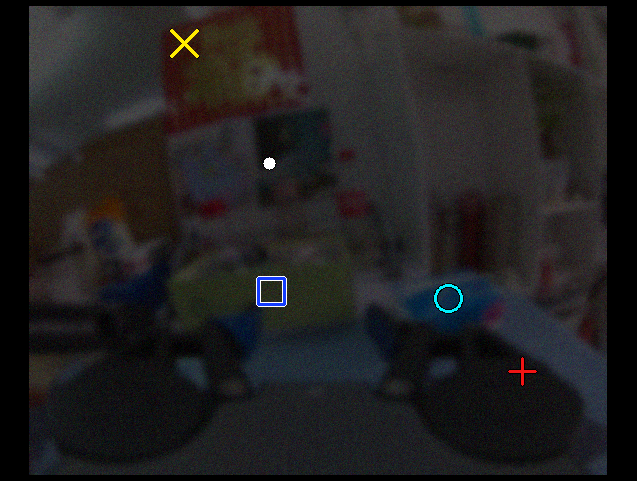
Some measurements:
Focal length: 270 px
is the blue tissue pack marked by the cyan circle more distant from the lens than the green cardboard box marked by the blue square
no
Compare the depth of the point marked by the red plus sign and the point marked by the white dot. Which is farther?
point marked by the white dot
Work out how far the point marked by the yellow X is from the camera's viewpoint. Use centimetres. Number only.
52.2
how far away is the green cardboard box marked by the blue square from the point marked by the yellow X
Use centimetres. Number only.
67.2
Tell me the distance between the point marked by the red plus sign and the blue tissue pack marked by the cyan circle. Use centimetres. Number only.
26.1
